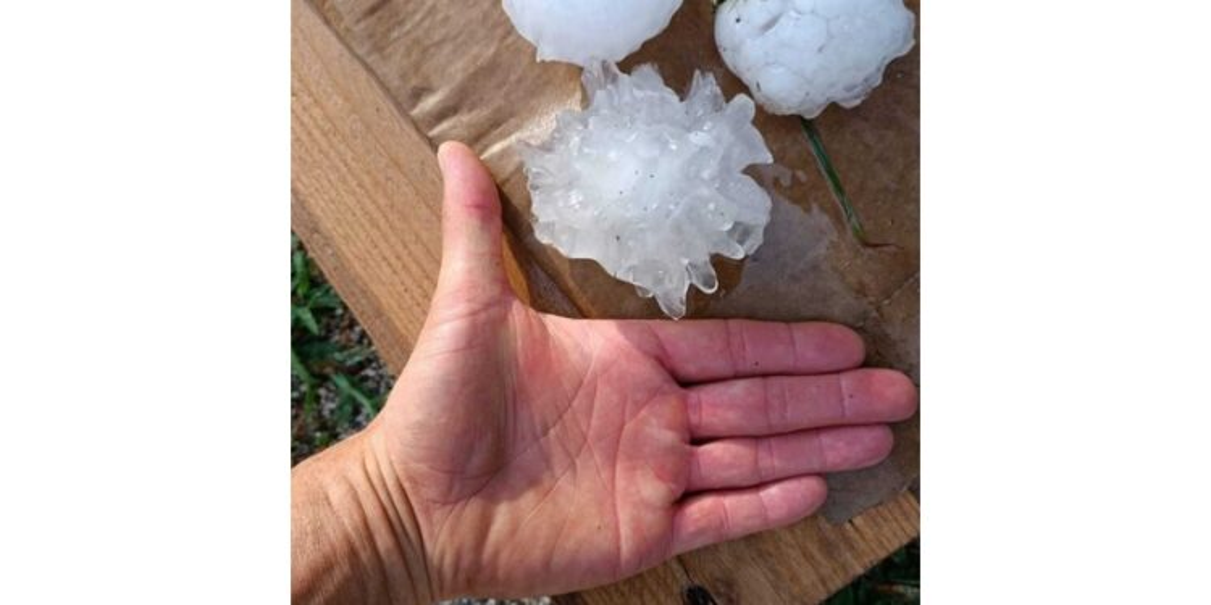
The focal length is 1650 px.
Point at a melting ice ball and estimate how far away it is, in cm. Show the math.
Location: (649, 181)
Edge pixels: (523, 146), (769, 216)
Size in the image = sqrt((769 - 523)**2 + (216 - 146)**2) = 256 px
Real size ~ 9.0 cm
Distance from the camera = focal length * real size / size in the image = 1650 * 9.0 / 256 = 58.0 cm
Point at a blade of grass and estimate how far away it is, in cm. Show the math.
Location: (835, 183)
Edge pixels: (803, 118), (866, 246)
Size in the image = sqrt((866 - 803)**2 + (246 - 118)**2) = 143 px
Real size ~ 5.2 cm
Distance from the camera = focal length * real size / size in the image = 1650 * 5.2 / 143 = 60.0 cm
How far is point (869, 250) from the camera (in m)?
0.605
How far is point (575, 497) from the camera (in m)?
0.595
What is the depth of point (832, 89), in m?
0.581
